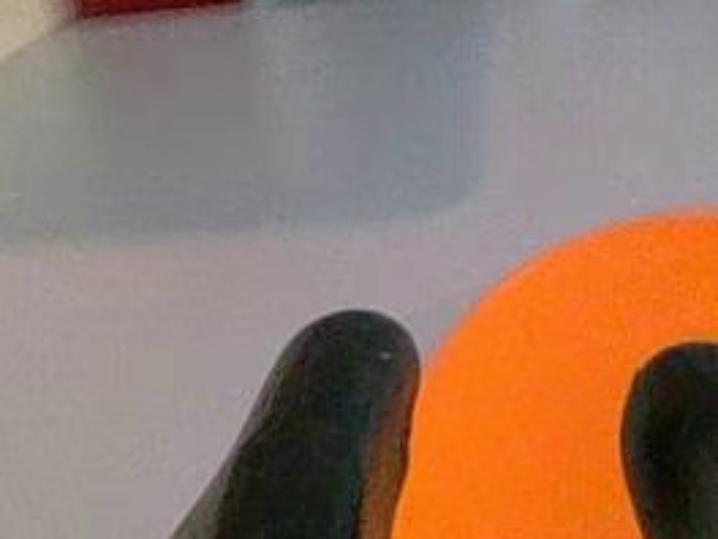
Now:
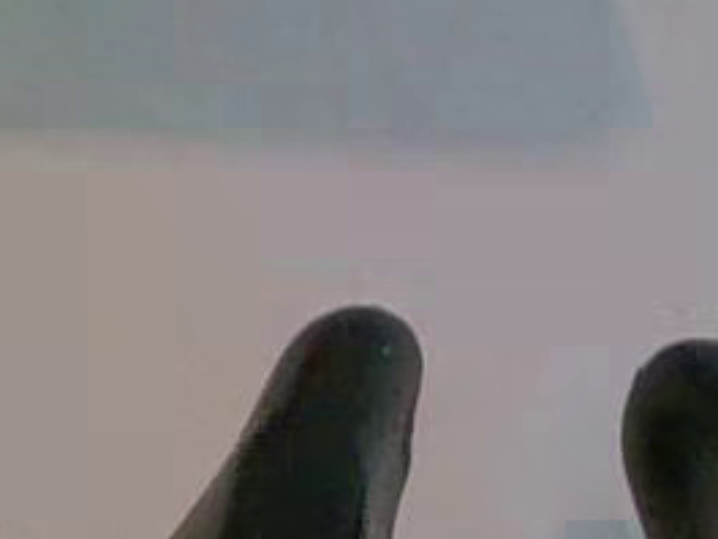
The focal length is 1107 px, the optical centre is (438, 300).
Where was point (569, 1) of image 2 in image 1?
[456, 138]
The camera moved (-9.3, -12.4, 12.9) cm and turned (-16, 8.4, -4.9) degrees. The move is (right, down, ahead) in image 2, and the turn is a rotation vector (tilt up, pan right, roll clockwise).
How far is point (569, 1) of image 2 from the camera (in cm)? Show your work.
Match in image 1: (456, 138)
Lens distortion: small
Without the rotation = (456, 138) rotated by (16, -8.4, 4.9) degrees = (316, -208)
Disparity in x = 316 − 569 = -253 px
Pixels from centre = 316 − 438 = -122 px
Depth = (focal length × move right − pixels from centre × move ahead) / disparity = (1107 × (-9.3) − (-122) × 12.9) / (-253) = (-10295.1 − (-1573.8)) / (-253) = -8721.3 / (-253) = 34.5 cm
